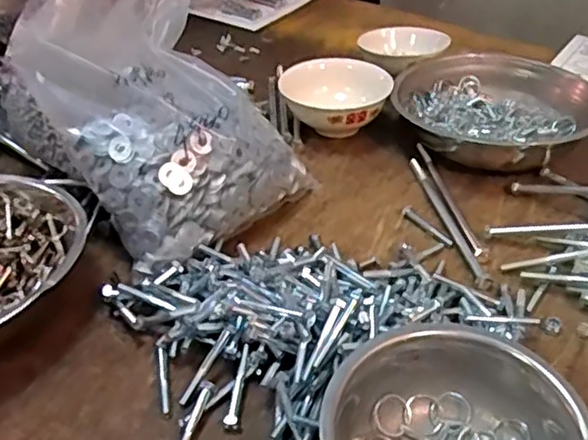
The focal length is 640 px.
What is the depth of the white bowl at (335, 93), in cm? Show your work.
Opposite edges: (277, 86), (393, 86)
Physical span ~ 14.9 cm
Apparent span = 393 - 277 = 116 px
Depth = focal length * physical span / apparent span = 640 * 14.9 / 116 = 82.2 cm
